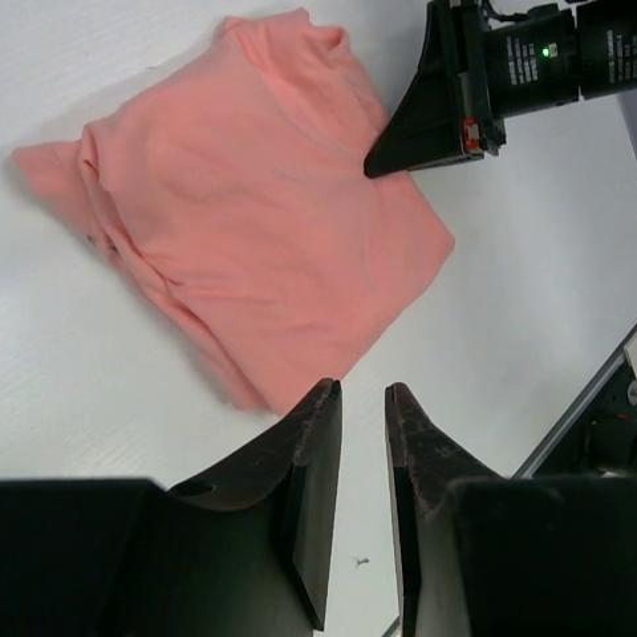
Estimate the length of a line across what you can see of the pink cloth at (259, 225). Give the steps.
Real size ~ 21.2 cm
Endpoints: (168, 78), (348, 369)
Size in pixels = sqrt((348 - 168)**2 + (369 - 78)**2) = 342 px
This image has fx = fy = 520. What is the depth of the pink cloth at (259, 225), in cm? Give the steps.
Distance from the camera = focal length * real size / size in pixels = 520 * 21.2 / 342 = 32.2 cm
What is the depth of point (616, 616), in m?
0.029
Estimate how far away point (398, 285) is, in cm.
39.2
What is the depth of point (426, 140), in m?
0.356
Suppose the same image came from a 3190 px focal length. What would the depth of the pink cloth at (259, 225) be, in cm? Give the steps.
Distance from the camera = focal length * real size / size in pixels = 3190 * 21.2 / 342 = 197.7 cm
